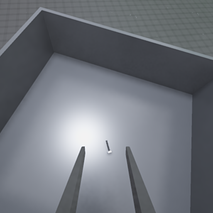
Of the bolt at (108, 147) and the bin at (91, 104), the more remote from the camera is the bin.
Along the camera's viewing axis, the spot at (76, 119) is 212 mm out.
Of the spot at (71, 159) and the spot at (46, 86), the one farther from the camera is the spot at (46, 86).
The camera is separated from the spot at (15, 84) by 190 mm.
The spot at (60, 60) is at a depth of 256 mm.
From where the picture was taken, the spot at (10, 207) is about 160 mm away.
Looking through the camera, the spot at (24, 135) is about 194 mm away.
